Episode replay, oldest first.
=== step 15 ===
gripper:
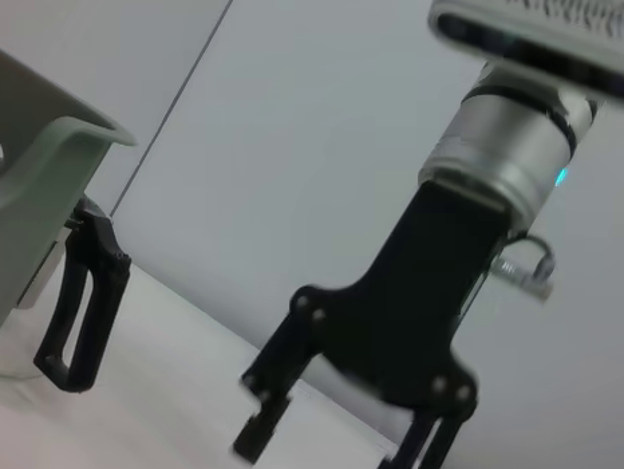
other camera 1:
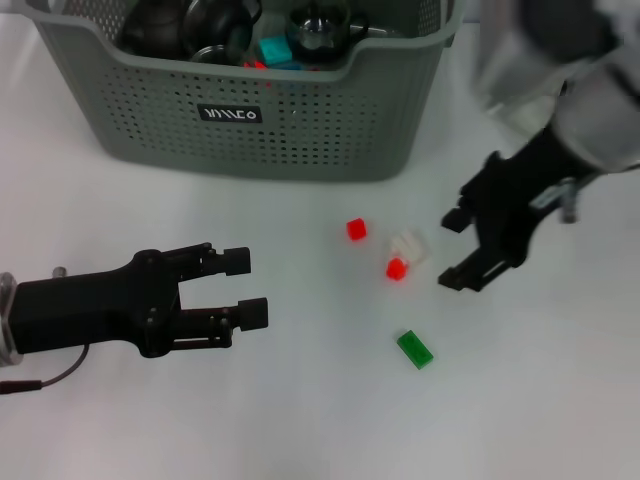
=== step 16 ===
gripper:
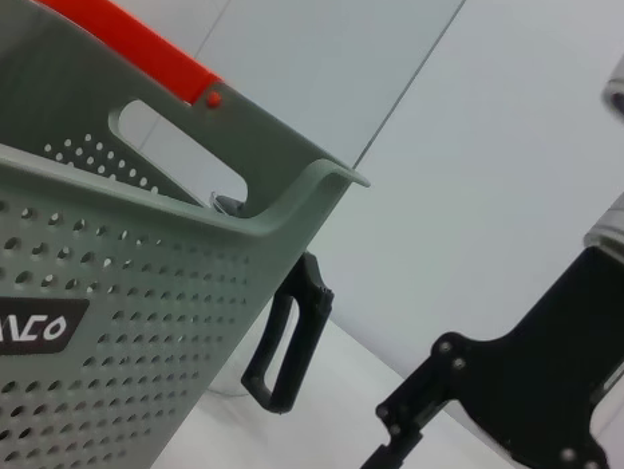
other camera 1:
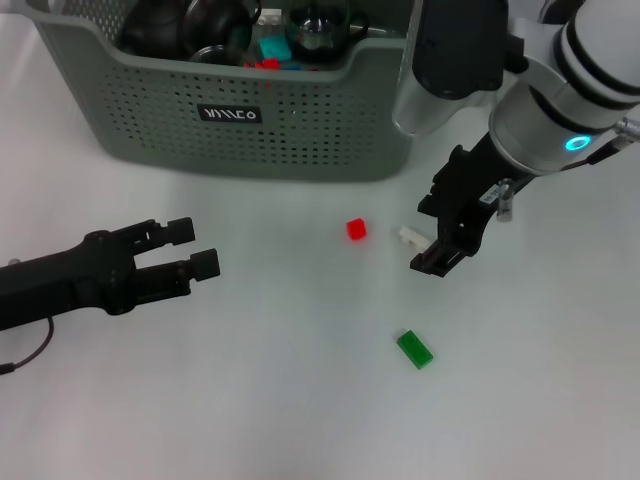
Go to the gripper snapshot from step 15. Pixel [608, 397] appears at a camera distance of 84.8 centimeters.
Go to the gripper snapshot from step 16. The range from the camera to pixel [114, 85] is 47.8 centimeters.
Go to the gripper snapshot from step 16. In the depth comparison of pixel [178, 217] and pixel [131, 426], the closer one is pixel [178, 217].
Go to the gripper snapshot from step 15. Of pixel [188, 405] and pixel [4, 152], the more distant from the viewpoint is pixel [188, 405].
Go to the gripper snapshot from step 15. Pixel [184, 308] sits 89.4 centimeters from the camera.
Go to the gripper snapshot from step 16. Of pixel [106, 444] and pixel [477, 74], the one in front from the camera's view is pixel [106, 444].
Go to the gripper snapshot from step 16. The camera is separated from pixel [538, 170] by 90.3 centimeters.
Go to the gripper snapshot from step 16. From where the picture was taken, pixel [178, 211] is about 26.5 centimeters away.
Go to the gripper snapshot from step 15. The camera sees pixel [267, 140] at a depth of 90.9 centimeters.
